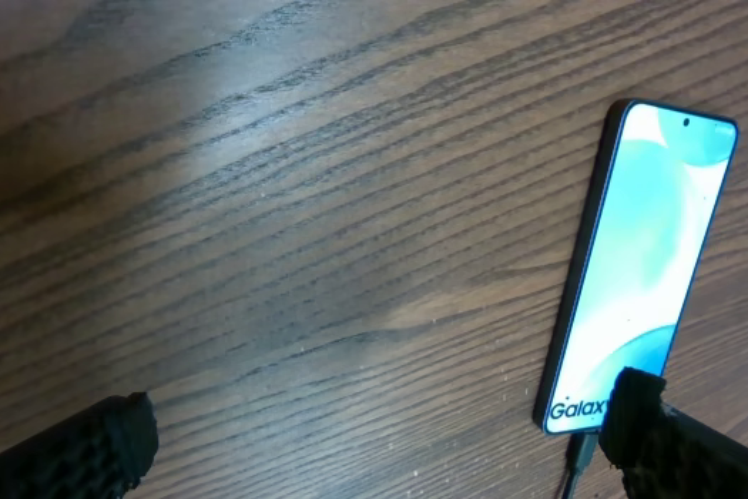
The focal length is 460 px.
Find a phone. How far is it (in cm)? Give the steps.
Position in the image: (667, 144)
Edges: (597, 427), (677, 108)
Size in the image = sqrt((677 - 597)^2 + (427 - 108)^2) = 329 px
Physical size: about 15.5 cm
Depth = focal length * physical size / size in the image = 460 * 15.5 / 329 = 21.7 cm
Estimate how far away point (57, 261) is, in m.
0.133
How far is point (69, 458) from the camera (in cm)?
6.6
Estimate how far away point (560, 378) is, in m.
0.216
